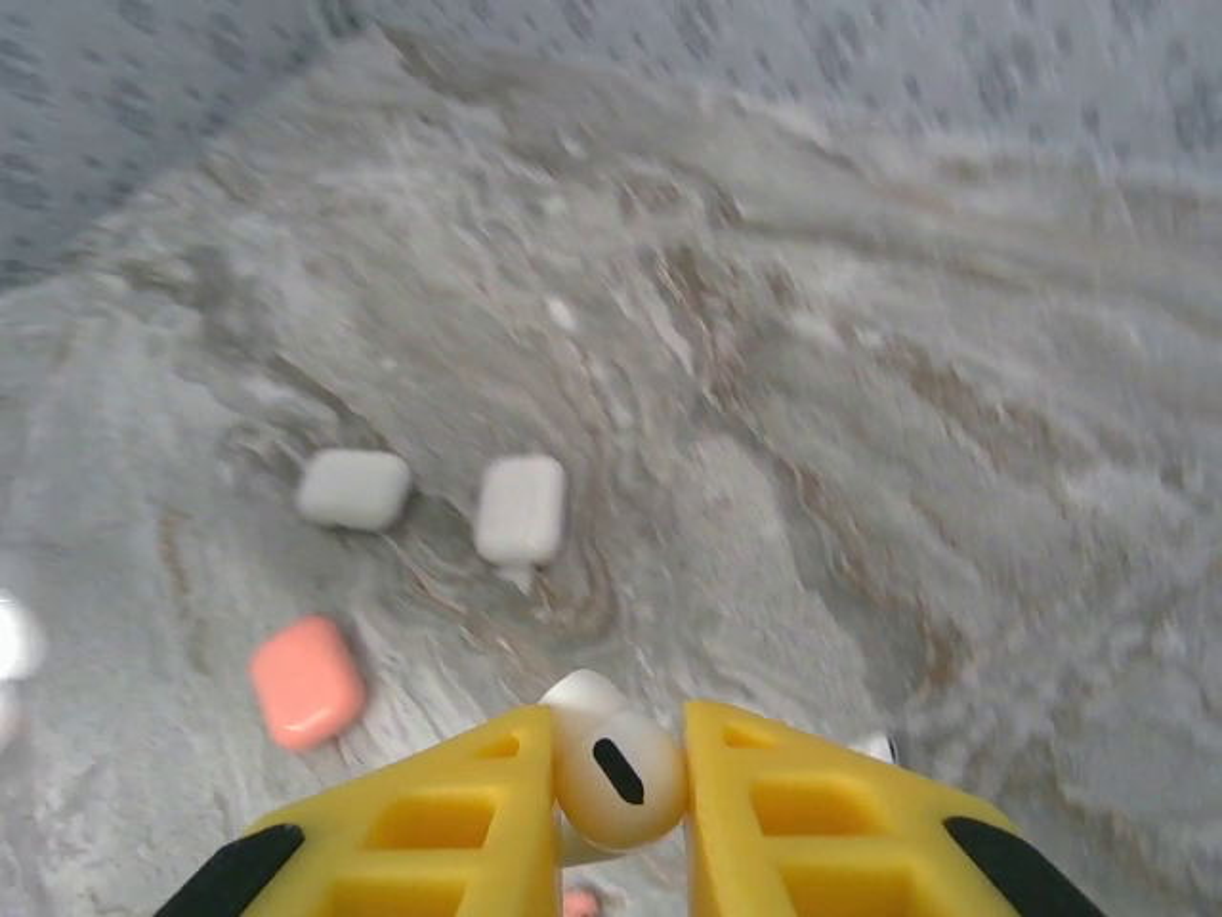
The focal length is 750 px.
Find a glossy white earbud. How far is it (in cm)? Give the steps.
Pixel: (615, 765)
Endpoints: (605, 679), (629, 849)
Size in pixels = sqrt((629 - 605)^2 + (849 - 679)^2) = 172 px
Real size: about 2.0 cm
Distance from the camera = focal length * real size / size in pixels = 750 * 2.0 / 172 = 8.7 cm
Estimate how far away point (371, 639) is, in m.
0.368
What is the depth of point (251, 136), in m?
0.668
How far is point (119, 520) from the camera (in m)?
0.438
